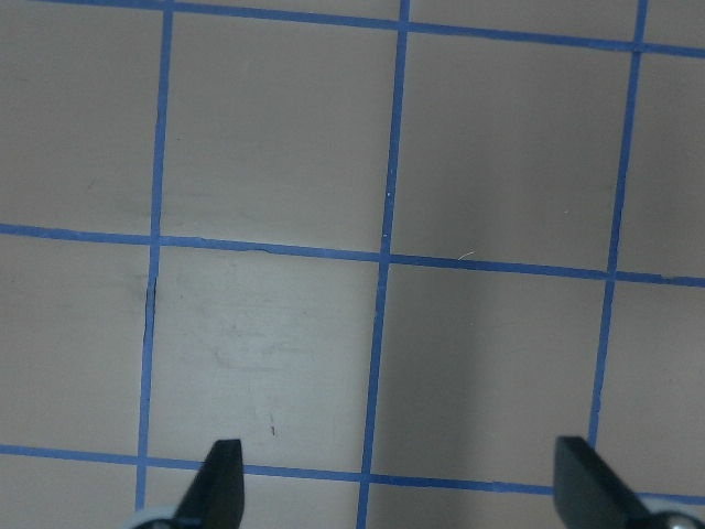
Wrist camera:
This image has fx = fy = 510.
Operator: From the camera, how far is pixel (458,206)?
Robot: That's 53 centimeters.
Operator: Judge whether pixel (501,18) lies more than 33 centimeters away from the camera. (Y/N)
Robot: Y.
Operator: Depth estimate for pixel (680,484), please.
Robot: About 55 centimeters from the camera.
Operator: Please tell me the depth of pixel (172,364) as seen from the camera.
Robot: 54 centimeters from the camera.
